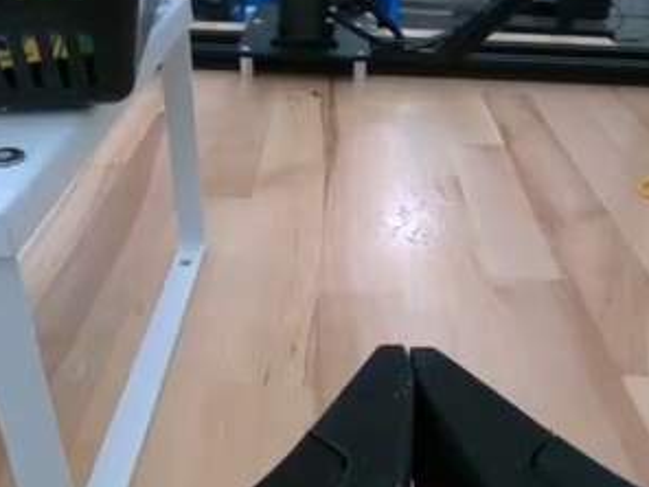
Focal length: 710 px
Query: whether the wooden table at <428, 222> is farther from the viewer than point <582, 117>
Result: nope
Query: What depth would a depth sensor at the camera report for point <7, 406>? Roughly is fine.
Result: approximately 18 cm
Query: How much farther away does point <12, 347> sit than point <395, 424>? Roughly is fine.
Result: approximately 10 cm
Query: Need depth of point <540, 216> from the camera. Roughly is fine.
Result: approximately 45 cm
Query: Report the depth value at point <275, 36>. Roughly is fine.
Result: approximately 70 cm
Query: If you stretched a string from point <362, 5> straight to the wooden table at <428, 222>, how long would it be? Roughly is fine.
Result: approximately 33 cm
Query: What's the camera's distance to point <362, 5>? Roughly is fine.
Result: approximately 69 cm
